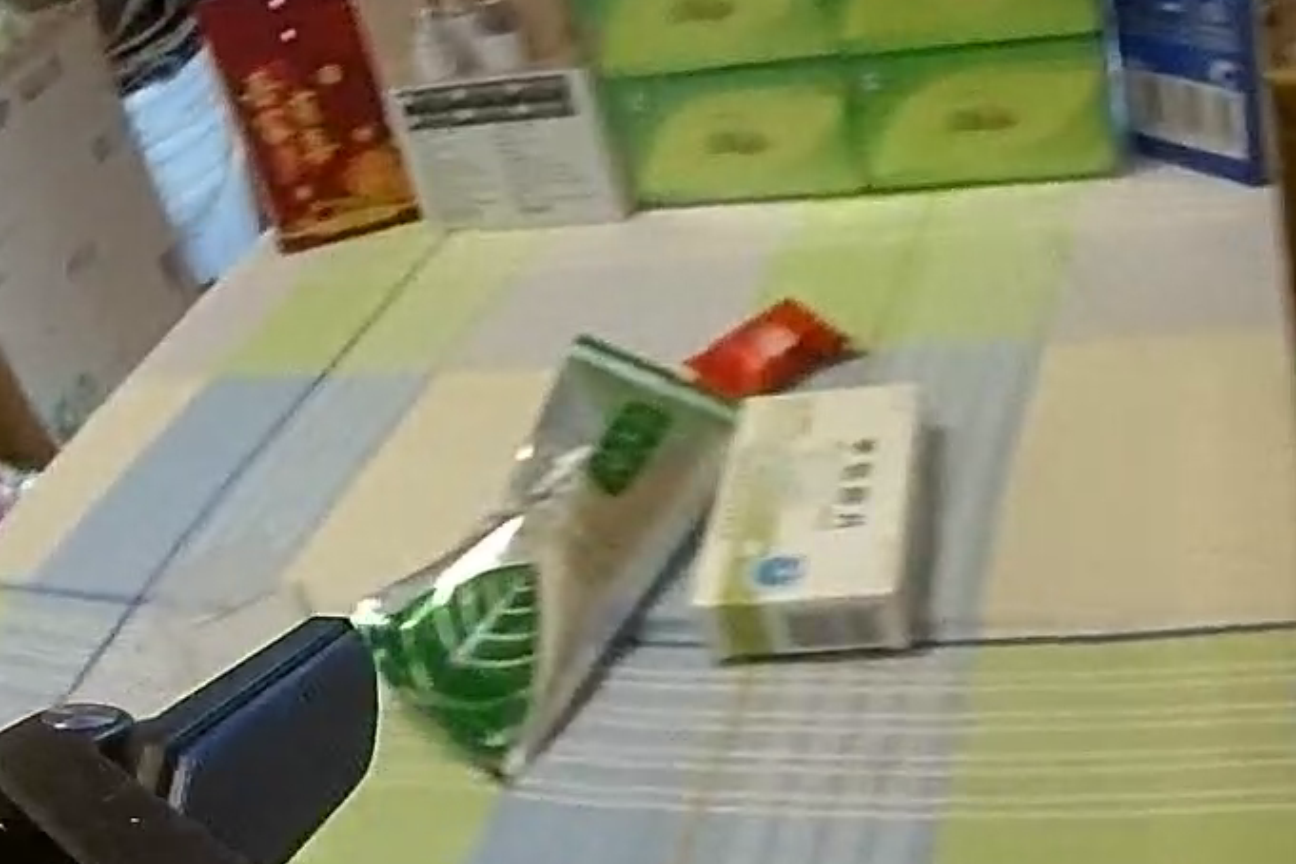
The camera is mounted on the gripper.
Query: The white carton at x=807, y=568: how wide? Tell me briefly.
Result: For the white carton at x=807, y=568, the width is 7.6 cm.
Query: Estimate, in the real 3D scene, the distance from the white carton at x=807, y=568 to the small red packet at x=786, y=343. Answer in a sentence.
Result: The white carton at x=807, y=568 and the small red packet at x=786, y=343 sit about 15.8 cm from each other.
